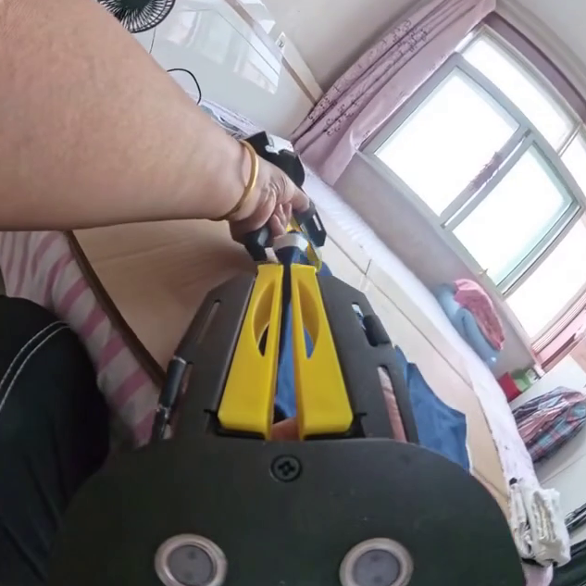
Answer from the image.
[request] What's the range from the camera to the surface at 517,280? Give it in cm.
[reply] 280.0 cm
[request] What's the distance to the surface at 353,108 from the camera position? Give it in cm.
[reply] 241.2 cm
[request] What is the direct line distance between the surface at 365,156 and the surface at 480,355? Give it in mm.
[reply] 2553 mm
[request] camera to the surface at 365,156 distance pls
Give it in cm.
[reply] 275.2 cm
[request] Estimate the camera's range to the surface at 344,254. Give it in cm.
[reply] 108.4 cm
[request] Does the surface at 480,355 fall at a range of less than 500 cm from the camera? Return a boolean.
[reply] true
